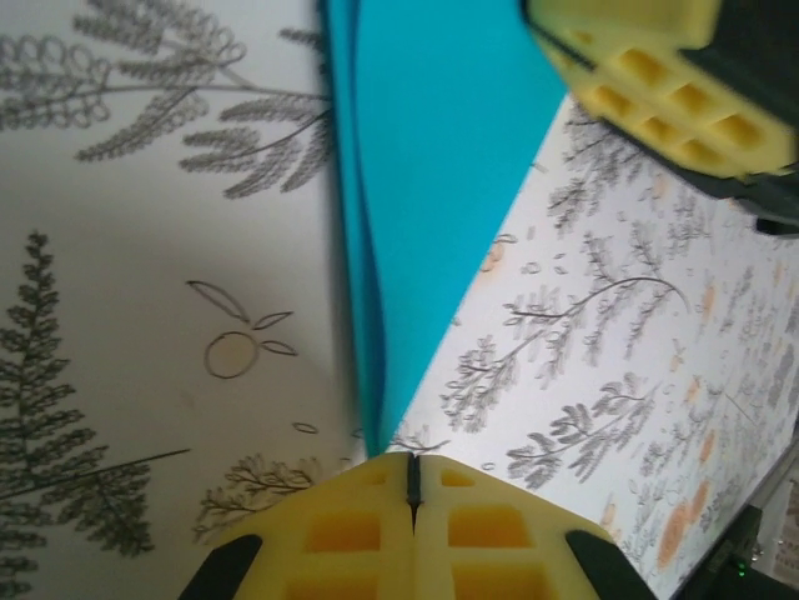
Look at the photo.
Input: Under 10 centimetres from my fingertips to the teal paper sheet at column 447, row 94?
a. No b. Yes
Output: b
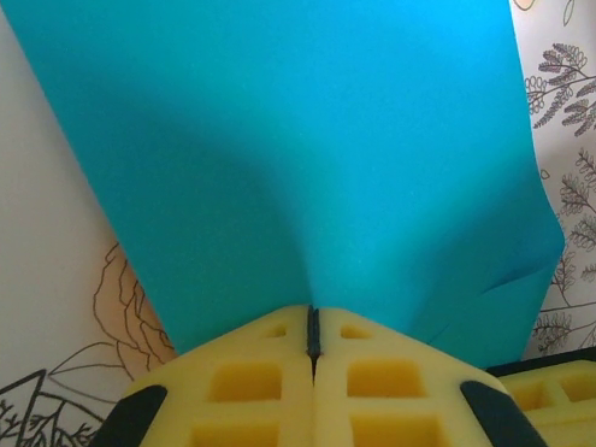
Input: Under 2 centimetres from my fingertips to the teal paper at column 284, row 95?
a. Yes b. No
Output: b
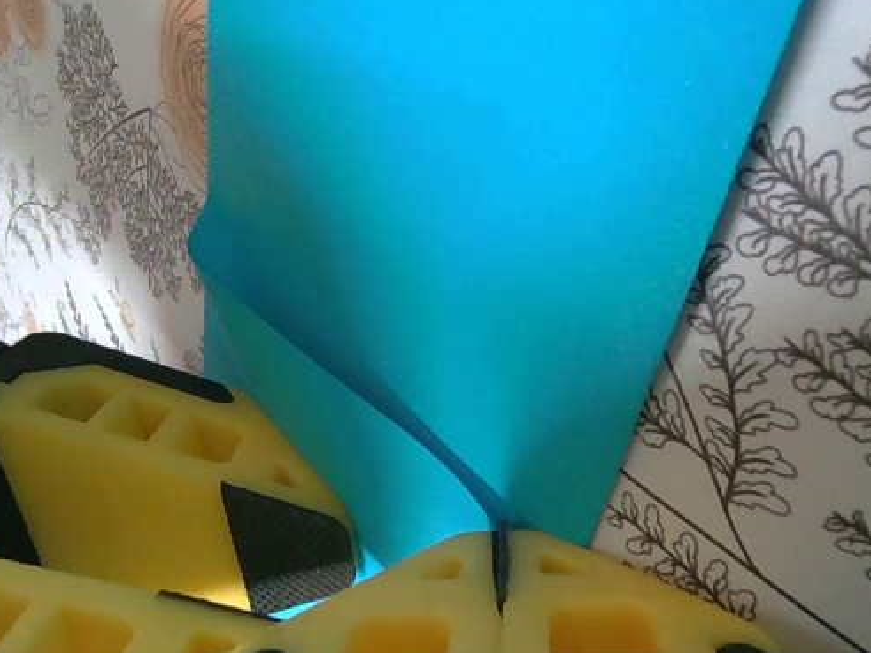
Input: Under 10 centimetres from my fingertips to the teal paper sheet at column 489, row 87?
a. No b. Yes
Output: b
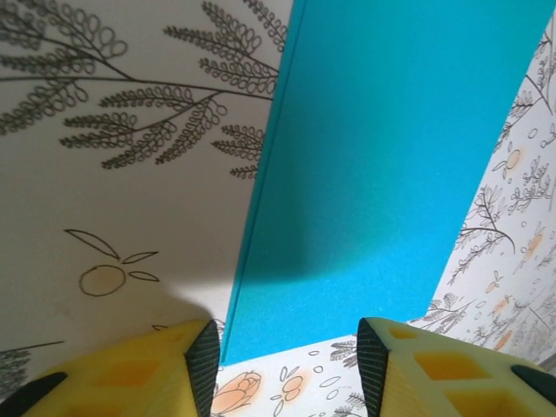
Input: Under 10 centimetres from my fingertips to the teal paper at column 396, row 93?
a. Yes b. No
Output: a
